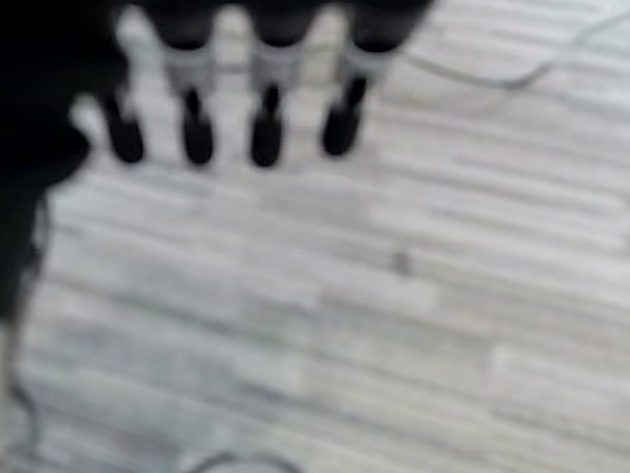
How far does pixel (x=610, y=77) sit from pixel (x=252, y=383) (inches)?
29.6 in
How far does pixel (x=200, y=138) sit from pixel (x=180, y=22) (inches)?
2.3 in
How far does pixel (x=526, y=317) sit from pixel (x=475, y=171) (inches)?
8.7 in
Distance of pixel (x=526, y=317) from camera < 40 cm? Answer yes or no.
no
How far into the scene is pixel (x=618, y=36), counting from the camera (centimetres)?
91.3 cm
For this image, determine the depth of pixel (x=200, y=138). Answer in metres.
0.157 m
